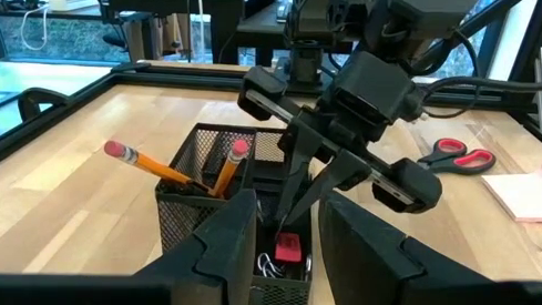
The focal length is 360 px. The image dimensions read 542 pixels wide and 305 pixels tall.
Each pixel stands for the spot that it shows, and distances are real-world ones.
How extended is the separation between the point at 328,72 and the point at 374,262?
63.7 cm

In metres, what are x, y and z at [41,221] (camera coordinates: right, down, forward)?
(-0.224, 0.067, 0.339)

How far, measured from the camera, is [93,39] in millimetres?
2970

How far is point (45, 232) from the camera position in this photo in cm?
32.8

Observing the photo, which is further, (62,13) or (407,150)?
(62,13)

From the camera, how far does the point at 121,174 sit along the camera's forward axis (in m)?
0.416

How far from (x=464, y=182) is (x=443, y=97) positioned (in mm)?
252

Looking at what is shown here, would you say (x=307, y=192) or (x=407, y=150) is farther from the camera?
(x=407, y=150)

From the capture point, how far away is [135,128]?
52.2cm

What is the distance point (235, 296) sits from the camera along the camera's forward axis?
67mm

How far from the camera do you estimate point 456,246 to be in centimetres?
33.7

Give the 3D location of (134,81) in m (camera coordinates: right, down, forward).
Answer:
(-0.263, -0.137, 0.678)

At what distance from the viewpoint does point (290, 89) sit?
2.118ft

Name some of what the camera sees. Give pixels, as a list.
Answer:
- black wire-mesh organizer (183,220)

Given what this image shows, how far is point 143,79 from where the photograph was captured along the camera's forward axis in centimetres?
67.6

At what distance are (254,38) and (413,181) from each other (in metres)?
0.714

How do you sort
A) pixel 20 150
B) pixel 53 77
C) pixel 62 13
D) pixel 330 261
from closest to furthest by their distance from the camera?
pixel 330 261 < pixel 20 150 < pixel 62 13 < pixel 53 77

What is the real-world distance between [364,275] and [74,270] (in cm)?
29.3
